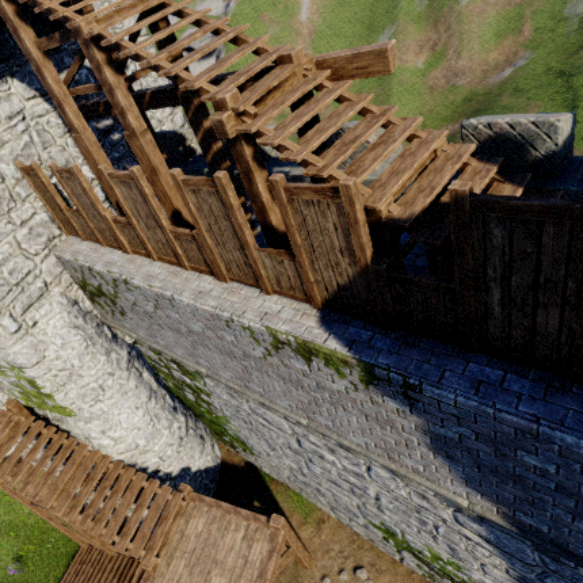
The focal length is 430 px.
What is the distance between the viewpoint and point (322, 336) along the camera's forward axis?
6033 mm

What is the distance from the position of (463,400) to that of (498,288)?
1.30 m

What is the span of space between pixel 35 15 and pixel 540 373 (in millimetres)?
12342

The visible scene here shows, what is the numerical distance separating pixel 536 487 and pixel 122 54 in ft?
25.0

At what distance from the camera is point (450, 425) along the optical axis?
5413 millimetres

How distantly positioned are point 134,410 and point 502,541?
9067 mm

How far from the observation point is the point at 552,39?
144 feet

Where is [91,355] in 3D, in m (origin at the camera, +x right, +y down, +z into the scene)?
(-5.31, 1.67, 11.07)

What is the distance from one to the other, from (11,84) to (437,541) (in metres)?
13.9

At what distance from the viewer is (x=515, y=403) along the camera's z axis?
187 inches

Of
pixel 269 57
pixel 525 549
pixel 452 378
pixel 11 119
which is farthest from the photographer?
pixel 11 119

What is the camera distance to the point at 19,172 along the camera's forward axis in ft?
31.1

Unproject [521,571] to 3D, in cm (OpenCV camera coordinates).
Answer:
(394, 485, 856)

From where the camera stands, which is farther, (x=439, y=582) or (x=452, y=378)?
(x=439, y=582)

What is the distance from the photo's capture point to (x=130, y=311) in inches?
389

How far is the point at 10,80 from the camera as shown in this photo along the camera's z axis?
9.11m

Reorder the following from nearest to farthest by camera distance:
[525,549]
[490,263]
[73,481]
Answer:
1. [490,263]
2. [525,549]
3. [73,481]

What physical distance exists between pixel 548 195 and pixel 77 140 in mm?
8355

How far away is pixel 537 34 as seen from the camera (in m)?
45.0

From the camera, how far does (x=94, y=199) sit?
8.23 m

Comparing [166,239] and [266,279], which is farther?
[166,239]

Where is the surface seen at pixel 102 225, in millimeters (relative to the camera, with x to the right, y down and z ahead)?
(-4171, -1453, 9000)
